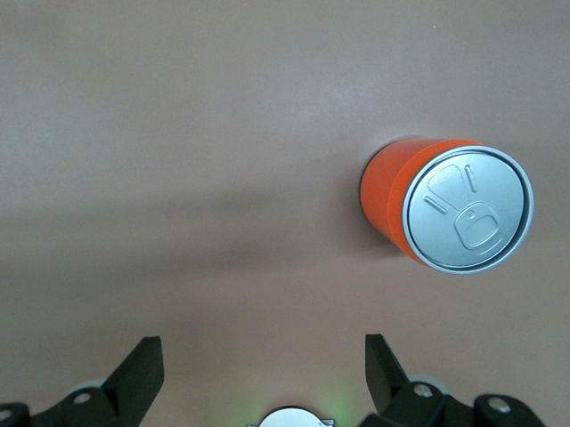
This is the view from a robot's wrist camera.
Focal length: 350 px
measured depth of the point at 346,112 ... 0.580 meters
nearer to lens (the point at 40,274 / the point at 525,18) ... The point at 525,18
estimated depth of the point at 451,355 ... 0.683 meters
range to the point at 318,136 ... 0.589 meters
